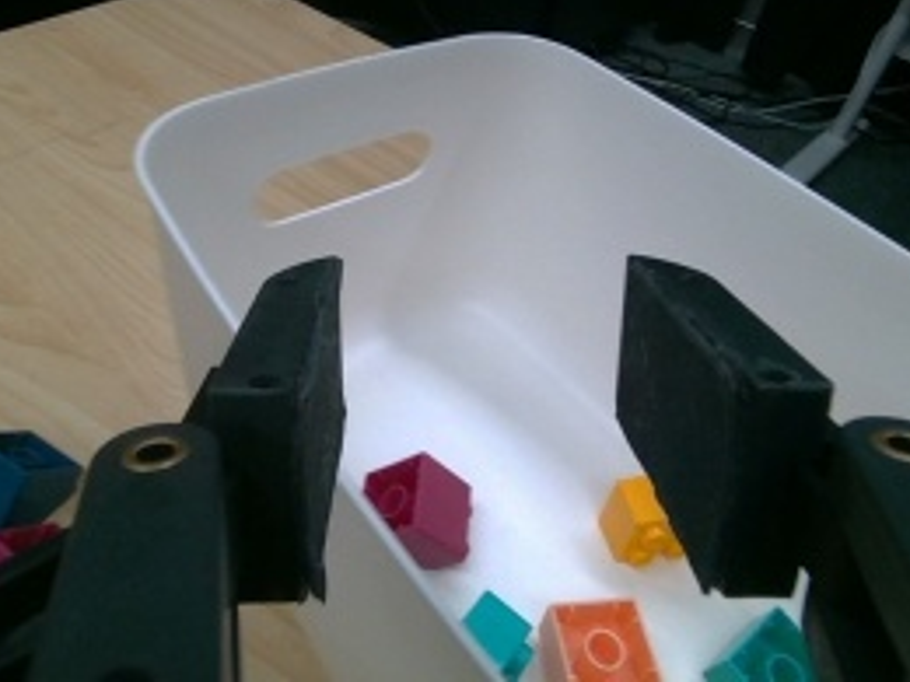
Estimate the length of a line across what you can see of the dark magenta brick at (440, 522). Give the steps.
Actual size ≈ 4.3 cm
Endpoints: (395, 462), (467, 557)
Size in the image = √((467 − 395)² + (557 − 462)²) = 119 px
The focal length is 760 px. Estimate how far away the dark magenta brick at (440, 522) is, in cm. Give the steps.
Distance = focal length × actual size ÷ size in the image = 760 × 4.3 ÷ 119 = 27.5 cm
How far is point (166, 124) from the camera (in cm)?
23.6
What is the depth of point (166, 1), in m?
0.623
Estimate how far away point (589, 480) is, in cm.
32.3
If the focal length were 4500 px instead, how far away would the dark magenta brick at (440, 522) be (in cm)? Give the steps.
Distance = focal length × actual size ÷ size in the image = 4500 × 4.3 ÷ 119 = 162.6 cm
